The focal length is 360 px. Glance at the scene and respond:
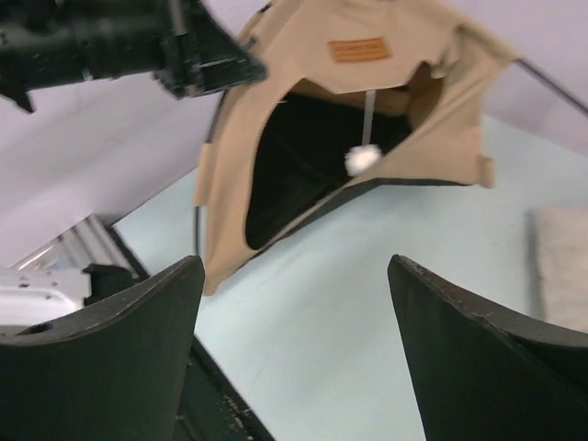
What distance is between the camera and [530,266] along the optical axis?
20.72 inches

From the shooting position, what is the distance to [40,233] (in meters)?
0.684

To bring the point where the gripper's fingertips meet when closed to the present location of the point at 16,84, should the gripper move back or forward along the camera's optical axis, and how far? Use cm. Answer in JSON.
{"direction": "forward", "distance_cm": 9.4}

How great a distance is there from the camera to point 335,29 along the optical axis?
384 millimetres

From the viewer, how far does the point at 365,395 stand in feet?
1.506

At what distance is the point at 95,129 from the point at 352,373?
0.597 metres

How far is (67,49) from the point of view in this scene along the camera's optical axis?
24.7 centimetres

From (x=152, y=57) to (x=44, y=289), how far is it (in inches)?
11.75

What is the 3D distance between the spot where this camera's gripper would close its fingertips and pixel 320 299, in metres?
0.412

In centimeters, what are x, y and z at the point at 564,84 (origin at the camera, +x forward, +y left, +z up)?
(60.3, -45.3, 23.6)

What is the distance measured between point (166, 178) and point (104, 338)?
0.784 meters

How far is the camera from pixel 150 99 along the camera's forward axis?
681 mm

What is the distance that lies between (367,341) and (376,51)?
36.7cm

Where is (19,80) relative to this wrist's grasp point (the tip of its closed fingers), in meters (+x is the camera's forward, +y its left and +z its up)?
(0.093, 0.189, 0.114)

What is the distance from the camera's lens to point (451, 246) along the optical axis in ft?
1.858

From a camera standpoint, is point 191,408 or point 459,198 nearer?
point 191,408

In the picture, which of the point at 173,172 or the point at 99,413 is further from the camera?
the point at 173,172

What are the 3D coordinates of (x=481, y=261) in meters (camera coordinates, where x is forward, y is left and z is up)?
(0.545, -0.280, -0.059)

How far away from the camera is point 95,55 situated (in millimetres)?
257

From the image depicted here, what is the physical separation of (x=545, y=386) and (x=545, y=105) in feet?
2.490

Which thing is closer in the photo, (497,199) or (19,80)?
(19,80)

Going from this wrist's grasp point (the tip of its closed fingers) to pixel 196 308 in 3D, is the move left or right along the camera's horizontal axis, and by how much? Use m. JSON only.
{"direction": "left", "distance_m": 0.039}

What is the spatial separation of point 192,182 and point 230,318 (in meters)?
0.319

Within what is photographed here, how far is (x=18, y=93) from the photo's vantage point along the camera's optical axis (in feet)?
0.819

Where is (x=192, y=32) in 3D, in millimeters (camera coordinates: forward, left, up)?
(284, 84, 152)

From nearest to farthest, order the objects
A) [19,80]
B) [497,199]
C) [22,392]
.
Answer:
[22,392] < [19,80] < [497,199]

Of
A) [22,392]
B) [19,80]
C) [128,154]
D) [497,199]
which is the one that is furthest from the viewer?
[128,154]
